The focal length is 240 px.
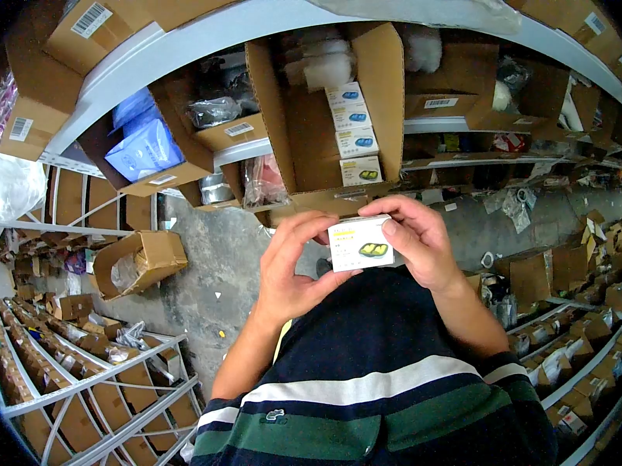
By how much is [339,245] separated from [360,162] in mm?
183

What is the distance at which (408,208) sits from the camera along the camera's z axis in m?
0.223

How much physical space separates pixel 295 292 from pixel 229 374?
0.197 metres

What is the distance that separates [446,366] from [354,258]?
16.1 centimetres

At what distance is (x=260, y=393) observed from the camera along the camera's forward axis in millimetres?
247

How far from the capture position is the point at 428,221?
21.8 cm

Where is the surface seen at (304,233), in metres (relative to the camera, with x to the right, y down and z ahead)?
(-0.006, 0.000, 0.218)

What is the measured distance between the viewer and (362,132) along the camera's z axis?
365 mm

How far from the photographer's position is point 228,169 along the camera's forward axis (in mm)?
531

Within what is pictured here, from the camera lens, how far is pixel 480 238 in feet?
4.184

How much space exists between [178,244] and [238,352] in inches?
52.28

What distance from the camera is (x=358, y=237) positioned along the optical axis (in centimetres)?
22.8

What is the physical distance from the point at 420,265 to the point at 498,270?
1.435 metres

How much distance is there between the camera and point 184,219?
1505mm

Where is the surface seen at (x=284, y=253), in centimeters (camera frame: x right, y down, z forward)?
(-2.5, 1.9, 22.2)

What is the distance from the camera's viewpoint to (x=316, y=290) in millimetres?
247

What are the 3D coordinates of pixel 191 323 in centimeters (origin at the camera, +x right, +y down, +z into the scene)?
(-87.7, 66.5, 151.2)
